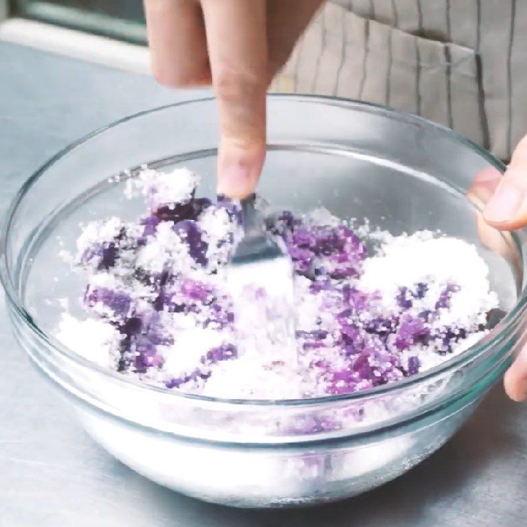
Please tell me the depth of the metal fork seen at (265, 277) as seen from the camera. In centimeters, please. Around 45.7 cm.
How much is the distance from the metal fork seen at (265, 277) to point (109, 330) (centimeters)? Around 6.6 cm.
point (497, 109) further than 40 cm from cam Yes.
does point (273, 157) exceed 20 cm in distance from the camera Yes.
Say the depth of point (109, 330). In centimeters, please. Around 43.0 cm.
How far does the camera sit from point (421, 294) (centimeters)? Around 45.1 cm.
